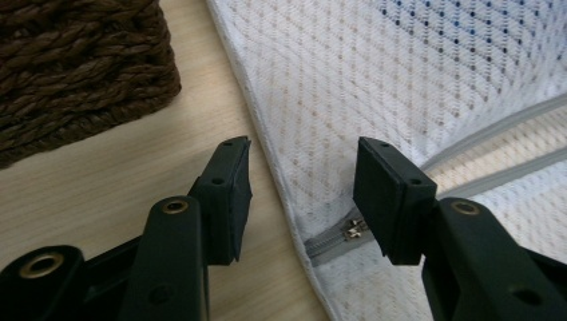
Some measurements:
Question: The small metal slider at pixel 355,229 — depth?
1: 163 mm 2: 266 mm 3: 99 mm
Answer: 3

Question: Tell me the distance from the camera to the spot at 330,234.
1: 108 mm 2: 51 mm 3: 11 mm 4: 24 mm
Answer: 1

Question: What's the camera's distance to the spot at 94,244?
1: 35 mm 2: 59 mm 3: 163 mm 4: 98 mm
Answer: 4

